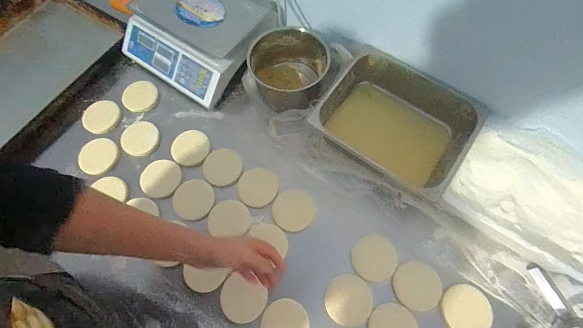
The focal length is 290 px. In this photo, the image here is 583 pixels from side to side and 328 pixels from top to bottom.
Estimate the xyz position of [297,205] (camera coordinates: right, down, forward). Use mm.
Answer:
(13, 95, 663)

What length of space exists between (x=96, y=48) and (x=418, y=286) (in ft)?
3.812

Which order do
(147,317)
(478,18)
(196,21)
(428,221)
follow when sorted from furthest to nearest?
(196,21), (428,221), (147,317), (478,18)

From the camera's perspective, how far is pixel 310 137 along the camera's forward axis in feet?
2.398

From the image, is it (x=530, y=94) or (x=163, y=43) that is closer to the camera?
(x=530, y=94)

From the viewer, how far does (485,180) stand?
2.077 feet

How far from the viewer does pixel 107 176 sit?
27.97 inches

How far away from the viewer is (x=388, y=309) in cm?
58.7

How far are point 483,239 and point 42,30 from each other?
1.395 meters

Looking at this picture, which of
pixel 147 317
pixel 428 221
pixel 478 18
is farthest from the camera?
pixel 428 221

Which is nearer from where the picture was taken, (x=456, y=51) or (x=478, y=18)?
(x=478, y=18)

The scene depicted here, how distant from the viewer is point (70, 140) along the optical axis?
2.504 feet

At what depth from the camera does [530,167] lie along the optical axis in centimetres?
64.3

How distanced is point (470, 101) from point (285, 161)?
446mm

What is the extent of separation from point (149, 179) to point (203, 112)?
222 millimetres

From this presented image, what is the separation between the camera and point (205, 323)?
59.3 cm

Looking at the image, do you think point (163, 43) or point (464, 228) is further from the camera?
point (163, 43)

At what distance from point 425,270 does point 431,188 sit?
0.172 m

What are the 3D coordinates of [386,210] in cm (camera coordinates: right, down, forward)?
(22.1, 10.8, 67.4)

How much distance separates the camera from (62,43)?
0.960 metres

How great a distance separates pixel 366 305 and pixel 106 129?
0.771 metres

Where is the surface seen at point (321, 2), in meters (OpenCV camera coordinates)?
(0.081, -0.429, 0.771)

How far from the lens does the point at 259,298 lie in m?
0.600
